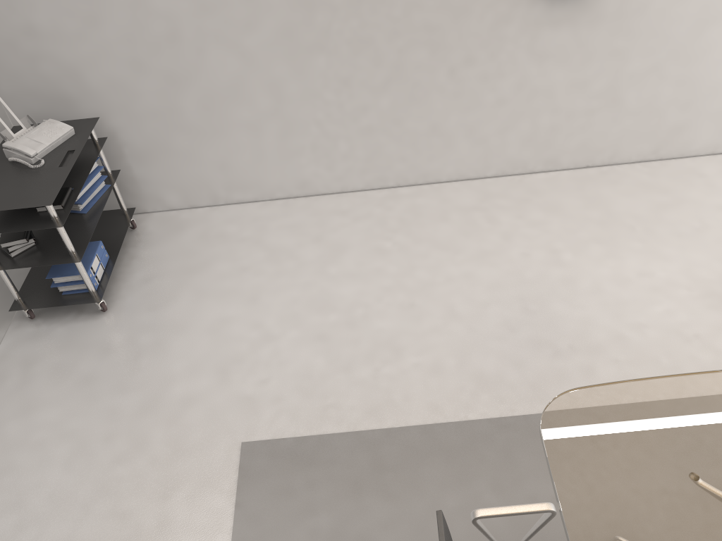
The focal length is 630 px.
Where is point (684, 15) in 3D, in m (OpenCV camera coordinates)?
(2.04, -1.61, 3.94)

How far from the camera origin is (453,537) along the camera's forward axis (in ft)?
8.73

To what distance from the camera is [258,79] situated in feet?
13.3

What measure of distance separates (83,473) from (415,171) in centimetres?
290

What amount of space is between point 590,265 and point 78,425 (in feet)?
10.1

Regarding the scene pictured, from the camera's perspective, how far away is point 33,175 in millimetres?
3553

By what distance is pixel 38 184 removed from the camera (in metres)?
3.48

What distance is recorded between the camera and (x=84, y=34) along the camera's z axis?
3812 mm

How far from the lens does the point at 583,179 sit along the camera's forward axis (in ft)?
14.9

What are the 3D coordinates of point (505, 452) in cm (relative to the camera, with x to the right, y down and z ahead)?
(68, 86, 294)

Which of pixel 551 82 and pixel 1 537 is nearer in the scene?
pixel 1 537

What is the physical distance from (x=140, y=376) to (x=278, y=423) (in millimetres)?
887

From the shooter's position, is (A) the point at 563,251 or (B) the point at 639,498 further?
(A) the point at 563,251

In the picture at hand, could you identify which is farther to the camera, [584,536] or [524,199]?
[524,199]

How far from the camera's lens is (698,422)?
2.16 m

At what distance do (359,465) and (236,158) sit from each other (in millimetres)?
2433

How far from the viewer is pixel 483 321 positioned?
3582 millimetres

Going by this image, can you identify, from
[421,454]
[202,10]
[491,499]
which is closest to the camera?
[491,499]

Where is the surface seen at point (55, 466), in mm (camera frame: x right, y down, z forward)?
(-1517, 974, 3102)

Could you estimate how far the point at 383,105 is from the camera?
13.9ft

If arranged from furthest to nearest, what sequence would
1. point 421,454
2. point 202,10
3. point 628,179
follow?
point 628,179, point 202,10, point 421,454

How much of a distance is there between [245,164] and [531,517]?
299cm

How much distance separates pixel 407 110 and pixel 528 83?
821 mm
